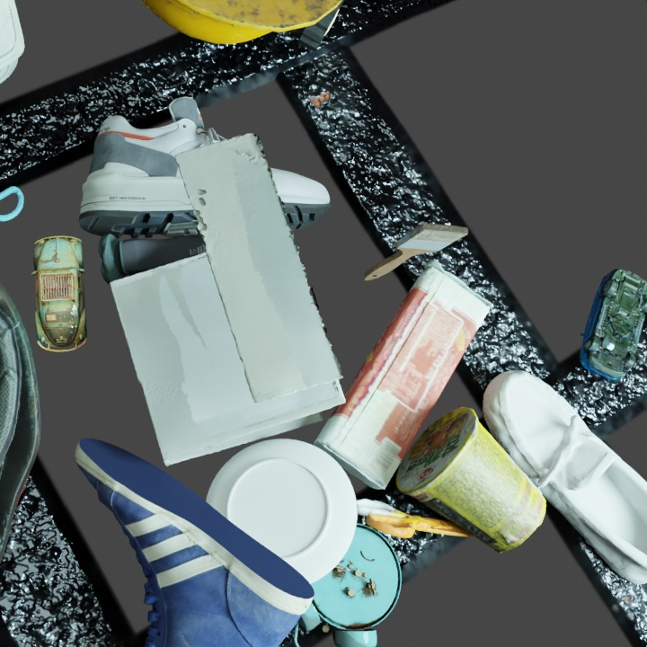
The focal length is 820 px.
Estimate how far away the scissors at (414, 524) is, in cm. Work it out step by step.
Edge pixels: (357, 503), (469, 537)
Physical span across the line of sight ≈ 10.8 cm
Span in pixels = sqrt((469 - 357)^2 + (537 - 503)^2) = 117 px
Distance from the camera = focal length * physical span / span in pixels = 820 * 10.8 / 117 = 75.7 cm
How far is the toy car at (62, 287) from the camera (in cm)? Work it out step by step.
Edge pixels: (56, 235), (62, 352)
Physical span across the line of sight ≈ 10.6 cm
Span in pixels = sqrt((62 - 56)^2 + (352 - 235)^2) = 117 px
Distance from the camera = focal length * physical span / span in pixels = 820 * 10.6 / 117 = 74.3 cm
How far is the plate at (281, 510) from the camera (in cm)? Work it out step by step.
Edge pixels: (232, 456), (349, 546)
Physical span across the line of sight ≈ 13.0 cm
Span in pixels = sqrt((349 - 232)^2 + (546 - 456)^2) = 148 px
Distance from the camera = focal length * physical span / span in pixels = 820 * 13.0 / 148 = 72.0 cm
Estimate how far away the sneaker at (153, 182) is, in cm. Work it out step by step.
Edge pixels: (79, 209), (329, 194)
Physical span across the line of sight ≈ 23.9 cm
Span in pixels = sqrt((329 - 79)^2 + (209 - 194)^2) = 250 px
Distance from the camera = focal length * physical span / span in pixels = 820 * 23.9 / 250 = 78.4 cm
